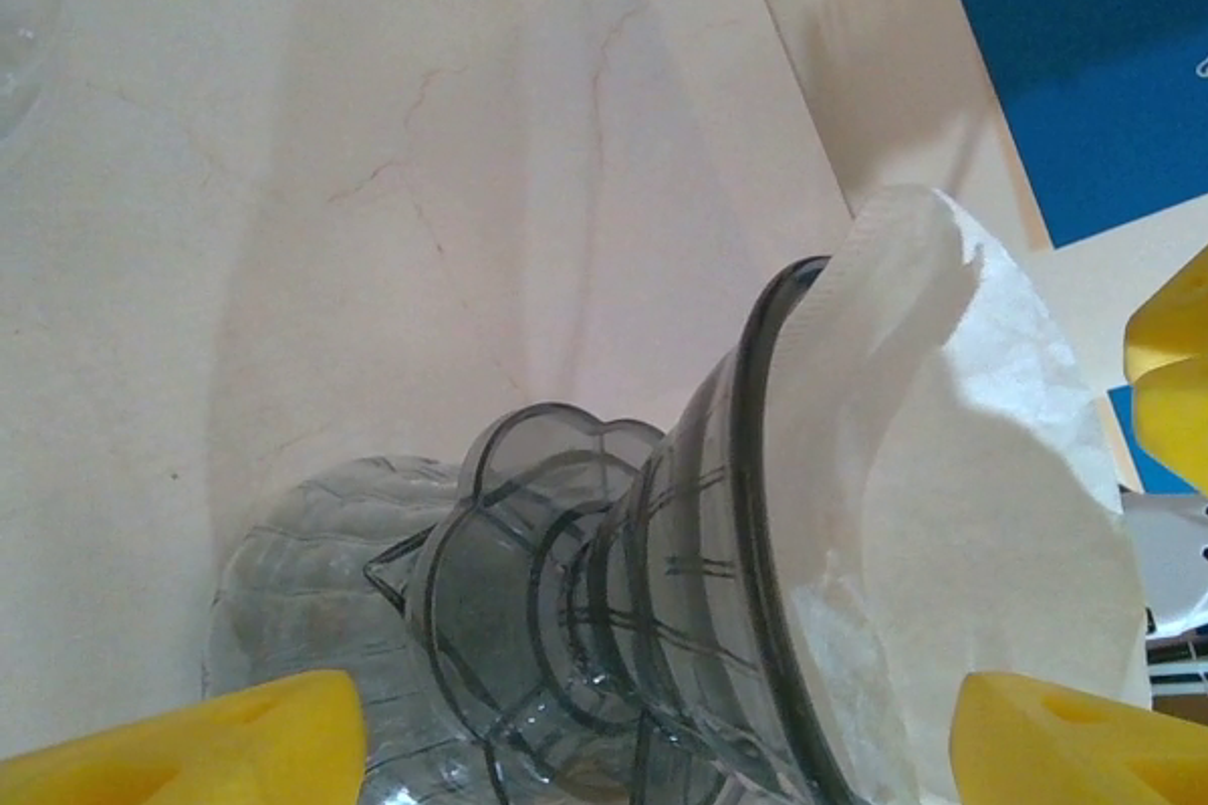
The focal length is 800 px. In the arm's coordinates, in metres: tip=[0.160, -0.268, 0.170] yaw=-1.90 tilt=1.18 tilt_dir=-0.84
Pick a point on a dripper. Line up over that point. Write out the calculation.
Dripper: pixel (696, 519)
Spot straight below the gripper: (146, 772)
Offset right in the image ≈ 0.006 m
Offset up in the image ≈ 0.025 m
Image right, in the arm's axes = (cos(yaw), sin(yaw)) = (cos(-1.90), sin(-1.90)) = (-0.323, -0.946)
Image up, in the arm's axes = (-sin(yaw), cos(yaw)) = (0.946, -0.323)
Move = offset right * image right + offset up * image up = 0.006 * (-0.323, -0.946) + 0.025 * (0.946, -0.323) = (0.022, -0.014) m
New position = tip + move = (0.160, -0.268) + (0.022, -0.014) = (0.182, -0.282) m
Distance to move = sqrt(0.022^2 + (-0.014)^2) = 0.026 m
Lined up to begin with (within 0.02 m)? 0.026 >= 0.02, so no
